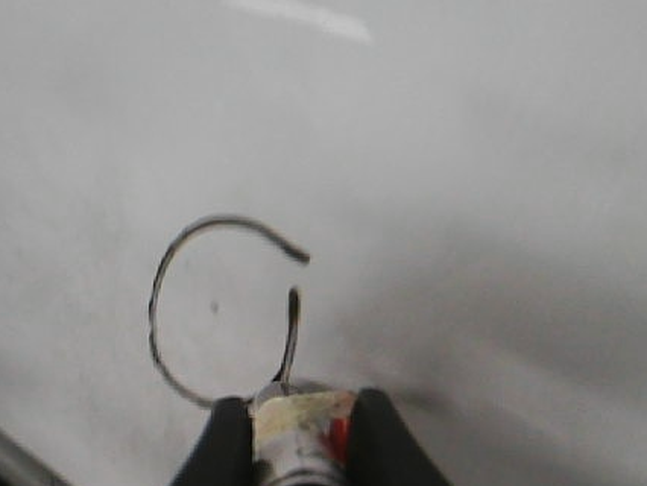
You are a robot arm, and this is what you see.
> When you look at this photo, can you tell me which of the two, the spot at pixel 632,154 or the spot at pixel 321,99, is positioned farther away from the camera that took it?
spot at pixel 321,99
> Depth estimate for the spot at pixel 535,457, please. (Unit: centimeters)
18.9
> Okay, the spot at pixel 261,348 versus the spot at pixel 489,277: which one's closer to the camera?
spot at pixel 489,277
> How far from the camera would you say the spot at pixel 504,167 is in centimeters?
17.4
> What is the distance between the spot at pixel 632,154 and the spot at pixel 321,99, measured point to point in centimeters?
7.5
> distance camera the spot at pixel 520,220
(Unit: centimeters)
17.5
